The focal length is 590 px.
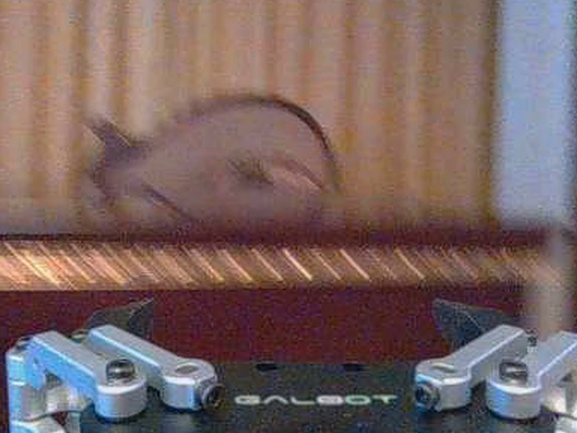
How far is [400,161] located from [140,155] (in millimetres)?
1077

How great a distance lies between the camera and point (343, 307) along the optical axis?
1.487ft

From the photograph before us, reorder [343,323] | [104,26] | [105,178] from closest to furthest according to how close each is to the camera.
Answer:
[343,323], [105,178], [104,26]

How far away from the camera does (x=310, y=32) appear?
2.249m

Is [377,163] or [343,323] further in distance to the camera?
[377,163]

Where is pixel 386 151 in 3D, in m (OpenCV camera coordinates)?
(0.394, -0.265, 2.362)

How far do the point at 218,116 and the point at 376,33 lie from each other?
842 millimetres

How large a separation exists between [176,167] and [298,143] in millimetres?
391

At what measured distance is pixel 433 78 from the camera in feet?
7.717

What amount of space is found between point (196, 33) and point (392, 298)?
1924 mm

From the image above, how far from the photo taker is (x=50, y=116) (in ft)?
6.917

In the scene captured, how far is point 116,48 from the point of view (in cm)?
210.9

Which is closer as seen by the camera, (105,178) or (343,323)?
(343,323)

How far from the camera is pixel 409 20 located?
7.593ft

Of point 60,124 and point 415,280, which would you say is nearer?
point 415,280

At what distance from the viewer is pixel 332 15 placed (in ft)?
7.409

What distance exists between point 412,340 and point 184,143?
4.743 ft

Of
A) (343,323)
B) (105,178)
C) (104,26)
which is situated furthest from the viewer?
(104,26)

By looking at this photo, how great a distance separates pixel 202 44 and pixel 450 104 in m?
1.016

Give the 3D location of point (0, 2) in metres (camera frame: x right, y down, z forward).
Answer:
(-1.039, -0.774, 2.030)

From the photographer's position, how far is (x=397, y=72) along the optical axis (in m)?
2.330

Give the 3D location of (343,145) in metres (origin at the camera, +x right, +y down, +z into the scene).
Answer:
(0.217, -0.285, 2.331)

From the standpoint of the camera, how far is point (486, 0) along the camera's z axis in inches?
92.40
